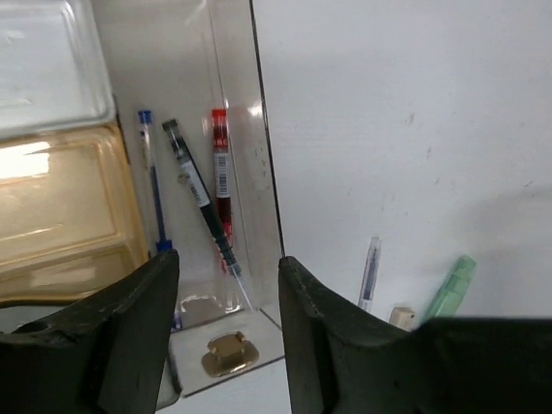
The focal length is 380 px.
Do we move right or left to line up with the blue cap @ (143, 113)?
Left.

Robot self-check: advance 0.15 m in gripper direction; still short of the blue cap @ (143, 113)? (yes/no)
No.

